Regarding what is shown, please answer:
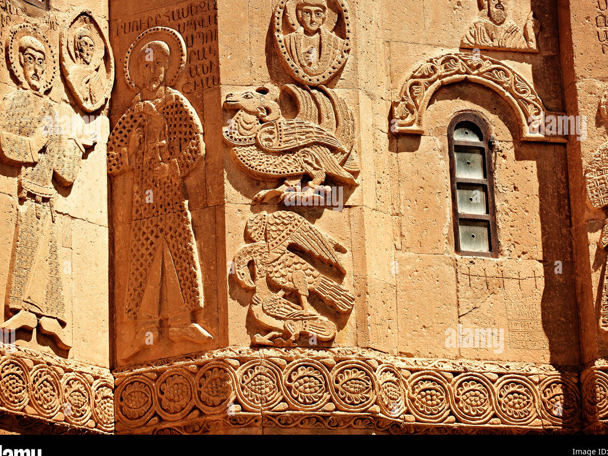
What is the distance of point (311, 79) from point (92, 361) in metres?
3.26

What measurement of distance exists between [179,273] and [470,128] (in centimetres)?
330

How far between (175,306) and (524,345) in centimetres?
335

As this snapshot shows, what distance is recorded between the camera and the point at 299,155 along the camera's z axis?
1358cm

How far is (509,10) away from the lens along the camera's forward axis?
586 inches

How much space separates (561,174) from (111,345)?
4699mm

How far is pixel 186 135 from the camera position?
13692 mm

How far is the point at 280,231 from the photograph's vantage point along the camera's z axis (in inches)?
525

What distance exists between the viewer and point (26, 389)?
12.7 metres

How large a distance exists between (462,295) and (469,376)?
2.55ft

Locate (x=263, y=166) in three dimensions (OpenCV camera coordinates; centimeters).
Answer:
(-37, -56, 1349)

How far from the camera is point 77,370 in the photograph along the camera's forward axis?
43.2 ft

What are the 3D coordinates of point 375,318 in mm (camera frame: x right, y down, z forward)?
(643, 817, 13382)

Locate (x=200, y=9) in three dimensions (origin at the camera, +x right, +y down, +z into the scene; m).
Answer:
(-0.97, -2.05, 13.96)

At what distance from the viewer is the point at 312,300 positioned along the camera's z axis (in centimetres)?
1331

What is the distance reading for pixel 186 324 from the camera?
43.5 ft

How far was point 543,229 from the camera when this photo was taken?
569 inches
